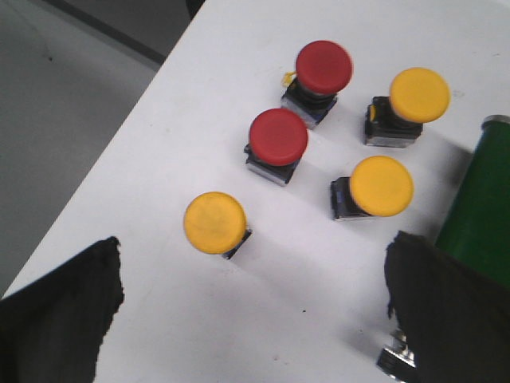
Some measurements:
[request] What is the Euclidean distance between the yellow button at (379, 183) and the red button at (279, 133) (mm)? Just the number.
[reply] 69
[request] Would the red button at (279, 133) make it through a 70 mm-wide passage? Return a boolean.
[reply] true
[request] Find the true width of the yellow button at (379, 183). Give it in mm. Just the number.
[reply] 38
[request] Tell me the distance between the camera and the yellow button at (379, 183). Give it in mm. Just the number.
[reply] 240
